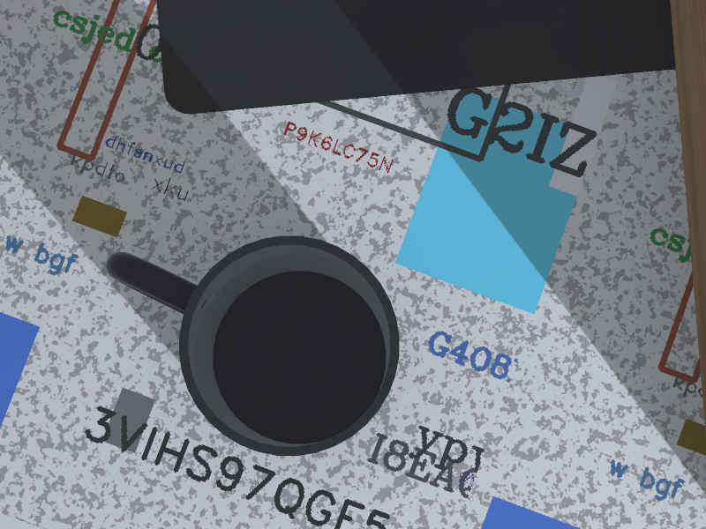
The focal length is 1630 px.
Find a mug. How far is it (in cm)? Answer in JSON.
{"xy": [280, 341], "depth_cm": 61.6}
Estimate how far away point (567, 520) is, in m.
0.61
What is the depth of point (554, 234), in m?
0.62
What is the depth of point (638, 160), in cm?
62.6
